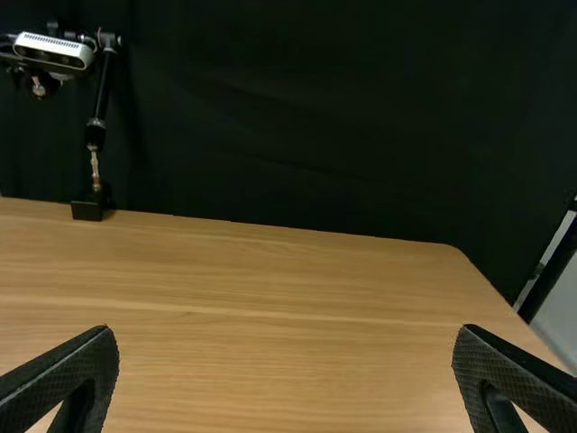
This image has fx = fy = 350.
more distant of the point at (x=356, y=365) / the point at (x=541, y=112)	the point at (x=541, y=112)
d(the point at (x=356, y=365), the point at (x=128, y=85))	60.3 centimeters
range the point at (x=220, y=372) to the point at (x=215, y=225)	30.2 centimeters
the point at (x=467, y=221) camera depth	75.8 centimeters
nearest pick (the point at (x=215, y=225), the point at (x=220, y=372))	the point at (x=220, y=372)
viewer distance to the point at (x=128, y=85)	63.8 centimeters
